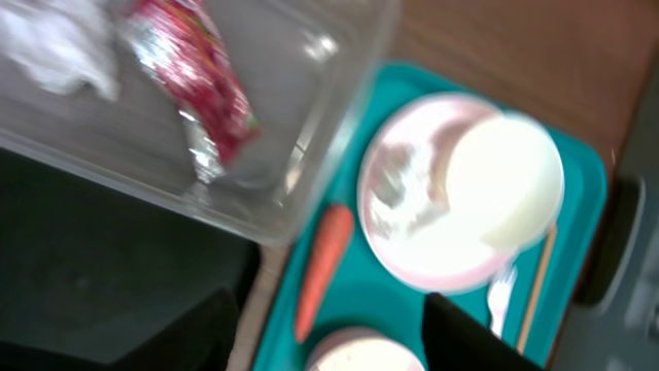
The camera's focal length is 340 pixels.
Question: The carrot, length end to end? Reply in plain English.
Answer: Probably 12.8 cm.

Question: Would the carrot make it through a 1 cm-wide passage?
Answer: No

Question: Which is closest to the camera between the fork and the carrot? Reply in plain English.
Answer: It looks like the carrot is nearer.

